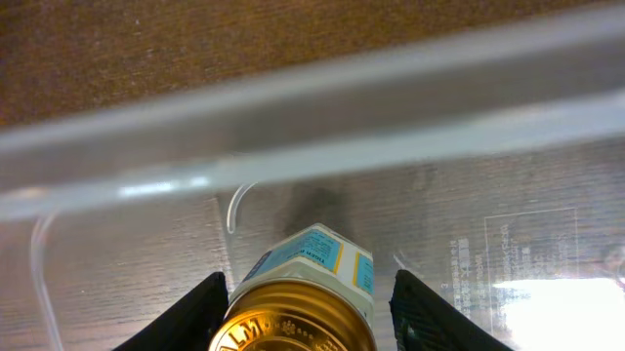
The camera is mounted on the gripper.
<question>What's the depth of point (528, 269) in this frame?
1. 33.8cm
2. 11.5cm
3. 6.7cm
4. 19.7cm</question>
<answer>2</answer>
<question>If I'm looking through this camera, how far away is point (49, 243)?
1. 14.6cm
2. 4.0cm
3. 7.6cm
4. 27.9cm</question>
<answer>1</answer>
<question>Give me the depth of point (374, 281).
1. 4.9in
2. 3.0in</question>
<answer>1</answer>
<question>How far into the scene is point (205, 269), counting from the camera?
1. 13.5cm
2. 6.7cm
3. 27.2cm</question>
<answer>1</answer>
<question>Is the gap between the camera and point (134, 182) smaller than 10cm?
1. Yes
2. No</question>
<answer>2</answer>
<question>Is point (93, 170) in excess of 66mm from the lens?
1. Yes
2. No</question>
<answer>1</answer>
